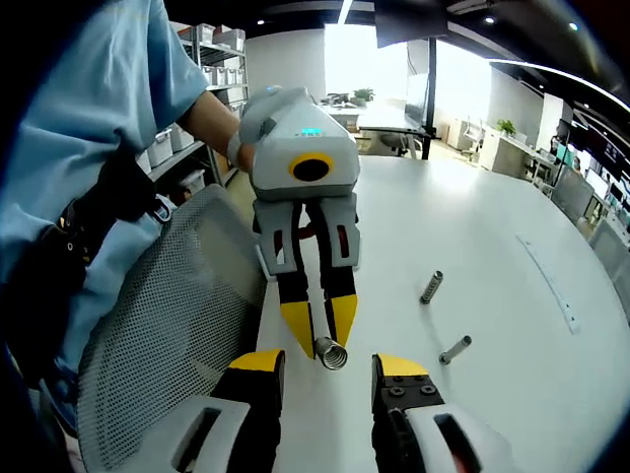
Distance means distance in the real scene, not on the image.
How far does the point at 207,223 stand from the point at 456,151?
4.670 metres

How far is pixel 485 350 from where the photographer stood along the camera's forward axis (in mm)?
192

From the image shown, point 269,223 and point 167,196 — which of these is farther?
point 167,196

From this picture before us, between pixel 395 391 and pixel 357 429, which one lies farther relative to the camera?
pixel 357 429

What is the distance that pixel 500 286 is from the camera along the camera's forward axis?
0.267 meters

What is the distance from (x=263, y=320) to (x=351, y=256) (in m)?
0.168

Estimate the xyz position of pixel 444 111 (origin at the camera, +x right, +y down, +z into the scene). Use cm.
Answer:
(261.5, -265.4, 331.4)

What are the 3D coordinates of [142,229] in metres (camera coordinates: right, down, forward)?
(-0.177, -0.011, 0.170)

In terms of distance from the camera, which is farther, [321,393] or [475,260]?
[475,260]

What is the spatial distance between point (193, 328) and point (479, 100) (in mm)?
5278

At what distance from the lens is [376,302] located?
27.5 centimetres

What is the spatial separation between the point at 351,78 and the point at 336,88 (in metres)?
0.372

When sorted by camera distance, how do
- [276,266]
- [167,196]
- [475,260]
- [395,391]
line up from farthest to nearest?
1. [167,196]
2. [475,260]
3. [276,266]
4. [395,391]

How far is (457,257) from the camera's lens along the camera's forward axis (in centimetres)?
33.0

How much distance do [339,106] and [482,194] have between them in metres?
2.848

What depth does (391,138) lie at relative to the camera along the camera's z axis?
2444mm

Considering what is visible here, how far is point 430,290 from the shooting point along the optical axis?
0.248 m

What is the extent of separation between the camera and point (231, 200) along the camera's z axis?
31.3 cm

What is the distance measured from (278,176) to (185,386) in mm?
228

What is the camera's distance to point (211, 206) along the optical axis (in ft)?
0.923

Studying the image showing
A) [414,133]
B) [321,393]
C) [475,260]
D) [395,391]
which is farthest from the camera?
[414,133]

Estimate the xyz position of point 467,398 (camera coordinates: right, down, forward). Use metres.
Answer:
(0.179, 0.187, 0.151)

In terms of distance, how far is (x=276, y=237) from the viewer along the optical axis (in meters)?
0.165
